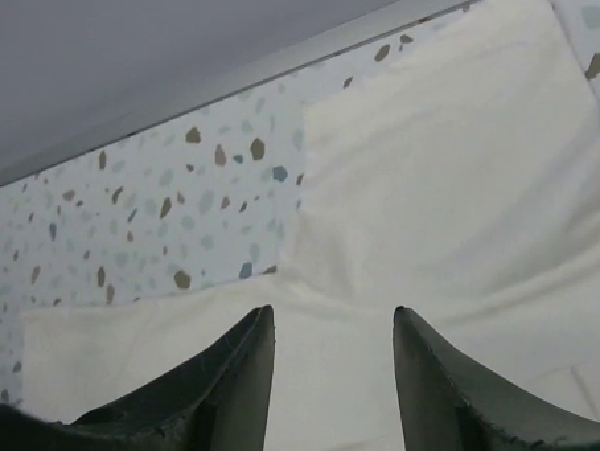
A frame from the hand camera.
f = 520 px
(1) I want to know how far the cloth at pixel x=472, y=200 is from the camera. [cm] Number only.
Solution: 32.6
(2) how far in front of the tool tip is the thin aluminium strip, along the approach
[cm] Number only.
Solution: 33.0
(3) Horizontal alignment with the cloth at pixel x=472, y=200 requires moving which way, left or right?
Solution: right
